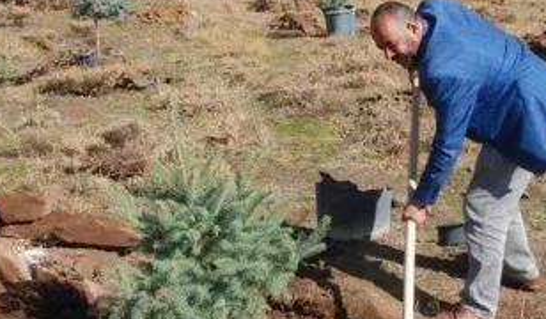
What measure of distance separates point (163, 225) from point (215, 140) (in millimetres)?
4142

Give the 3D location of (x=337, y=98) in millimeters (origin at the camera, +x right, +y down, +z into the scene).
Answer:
(683, -643, 8606)

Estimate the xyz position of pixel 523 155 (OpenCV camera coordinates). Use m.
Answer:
(1.11, -0.02, 3.55)

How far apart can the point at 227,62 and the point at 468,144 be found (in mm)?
4809

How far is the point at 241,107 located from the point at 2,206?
360cm

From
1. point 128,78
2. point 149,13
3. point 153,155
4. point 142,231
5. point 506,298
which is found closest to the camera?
point 142,231

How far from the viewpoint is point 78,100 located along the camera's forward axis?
31.2 ft

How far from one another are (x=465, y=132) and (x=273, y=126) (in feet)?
14.6

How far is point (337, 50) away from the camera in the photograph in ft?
37.3

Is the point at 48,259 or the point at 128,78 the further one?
the point at 128,78

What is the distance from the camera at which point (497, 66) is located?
3.50 meters

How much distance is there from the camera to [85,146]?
7118 mm

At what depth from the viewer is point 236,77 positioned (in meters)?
10.2

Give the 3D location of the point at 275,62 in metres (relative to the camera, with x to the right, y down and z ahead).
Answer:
(0.04, -1.32, 11.28)

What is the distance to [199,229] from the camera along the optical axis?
3399 mm

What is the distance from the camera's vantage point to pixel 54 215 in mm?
5293

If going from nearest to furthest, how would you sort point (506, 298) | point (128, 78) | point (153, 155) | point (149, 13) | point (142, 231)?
point (142, 231) < point (506, 298) < point (153, 155) < point (128, 78) < point (149, 13)

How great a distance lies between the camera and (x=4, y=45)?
13.5 meters

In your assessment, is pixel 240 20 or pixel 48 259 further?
pixel 240 20

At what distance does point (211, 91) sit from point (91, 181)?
3.14 meters

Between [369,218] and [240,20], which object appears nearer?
[369,218]

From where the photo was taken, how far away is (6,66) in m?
12.0

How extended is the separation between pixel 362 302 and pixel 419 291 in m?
0.51
